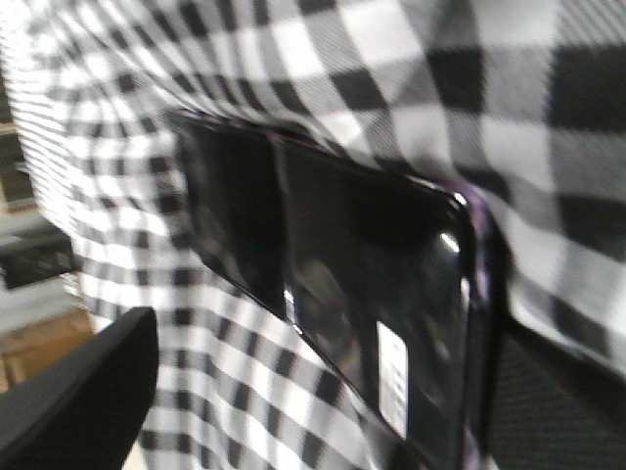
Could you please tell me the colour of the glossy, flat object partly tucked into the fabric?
The glossy object is black.
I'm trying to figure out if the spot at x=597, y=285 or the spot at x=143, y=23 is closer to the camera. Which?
It's the spot at x=597, y=285.
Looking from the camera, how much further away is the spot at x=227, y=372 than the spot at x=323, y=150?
by 74mm
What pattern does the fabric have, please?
A checked gingham pattern
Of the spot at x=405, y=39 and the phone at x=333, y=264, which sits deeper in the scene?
The phone at x=333, y=264 is deeper.
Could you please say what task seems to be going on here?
Handling a glossy object in fabric
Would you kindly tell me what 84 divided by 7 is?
12
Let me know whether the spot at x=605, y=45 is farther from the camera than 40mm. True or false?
true
